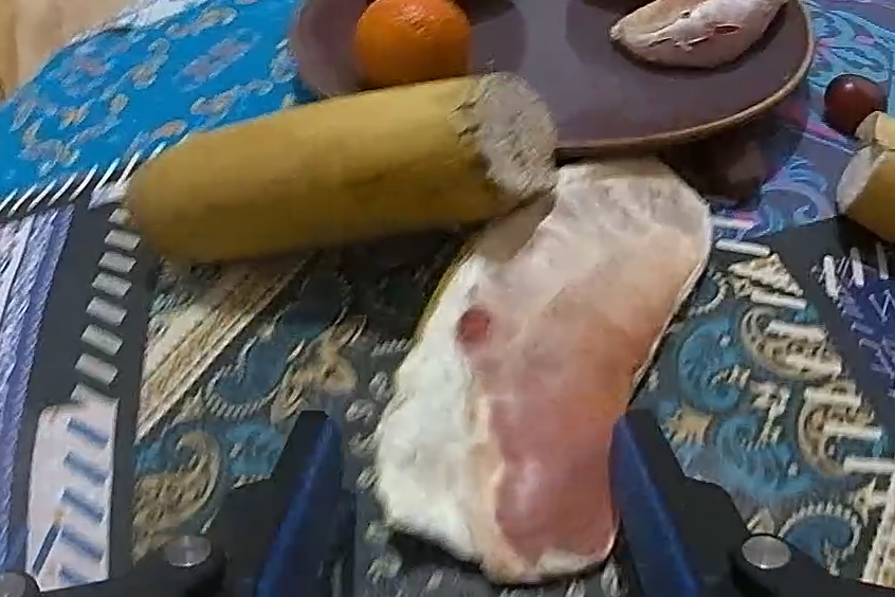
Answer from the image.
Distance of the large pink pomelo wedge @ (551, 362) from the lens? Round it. I'd estimate 13 cm.
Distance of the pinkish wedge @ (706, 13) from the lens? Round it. I'd estimate 20 cm.
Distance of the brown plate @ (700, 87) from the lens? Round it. I'd estimate 20 cm.
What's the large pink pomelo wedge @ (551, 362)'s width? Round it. I'd say 5 cm.
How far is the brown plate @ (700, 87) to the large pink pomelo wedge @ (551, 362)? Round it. Roughly 12 cm in a straight line.
